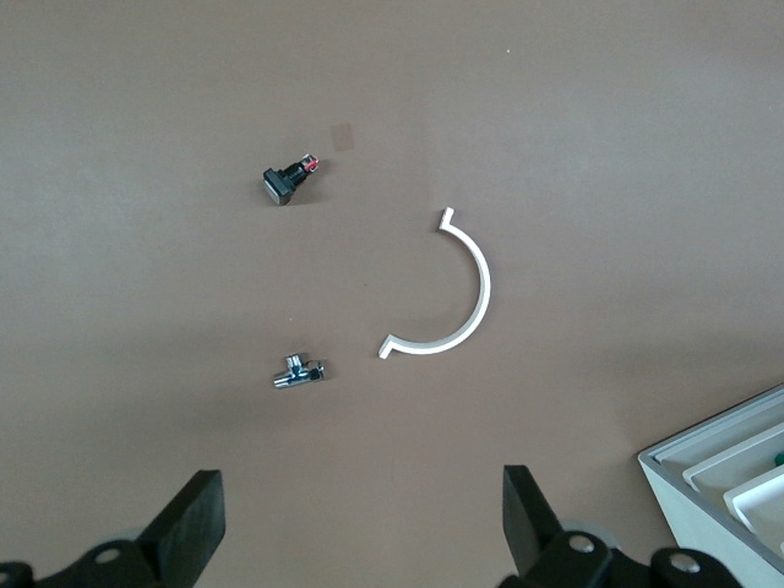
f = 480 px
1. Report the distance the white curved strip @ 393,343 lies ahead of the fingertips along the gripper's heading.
Looks like 40.5 centimetres.
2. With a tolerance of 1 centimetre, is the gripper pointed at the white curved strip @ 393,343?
No
